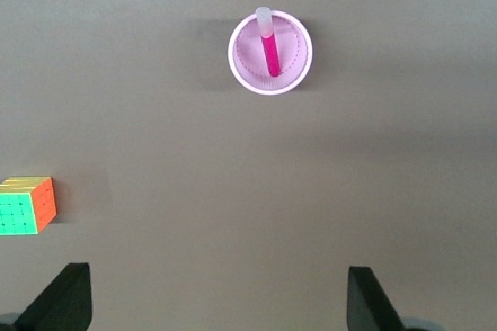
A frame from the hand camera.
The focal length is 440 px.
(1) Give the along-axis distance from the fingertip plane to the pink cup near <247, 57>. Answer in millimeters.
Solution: 396 millimeters
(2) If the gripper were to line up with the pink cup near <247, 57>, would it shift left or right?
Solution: Right
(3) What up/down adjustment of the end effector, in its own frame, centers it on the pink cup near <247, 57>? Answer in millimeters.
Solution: Up: 115 millimeters
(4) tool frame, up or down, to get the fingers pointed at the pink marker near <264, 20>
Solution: Up
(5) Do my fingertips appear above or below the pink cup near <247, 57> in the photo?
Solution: Below
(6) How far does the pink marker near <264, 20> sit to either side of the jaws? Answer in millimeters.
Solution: Right: 28 millimeters
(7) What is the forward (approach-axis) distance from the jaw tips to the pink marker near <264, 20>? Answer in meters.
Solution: 0.30 meters
